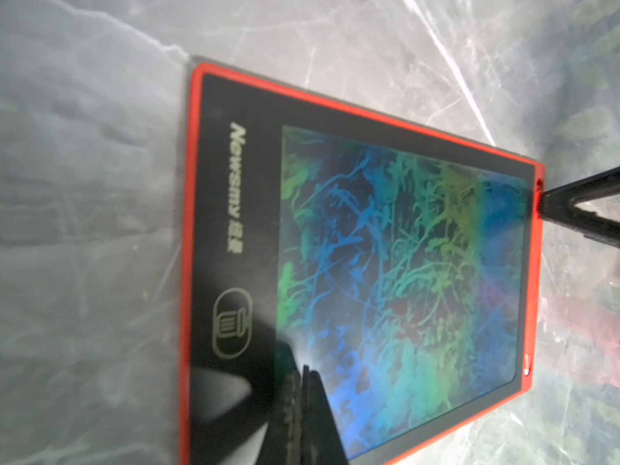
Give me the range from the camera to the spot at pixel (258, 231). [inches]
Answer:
3.4
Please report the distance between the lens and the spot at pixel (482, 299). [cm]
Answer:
14.9
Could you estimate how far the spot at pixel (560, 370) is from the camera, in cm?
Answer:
21.0
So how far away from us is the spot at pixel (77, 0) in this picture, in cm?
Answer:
6.5
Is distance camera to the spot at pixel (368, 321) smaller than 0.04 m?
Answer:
no
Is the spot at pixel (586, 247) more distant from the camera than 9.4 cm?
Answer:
yes
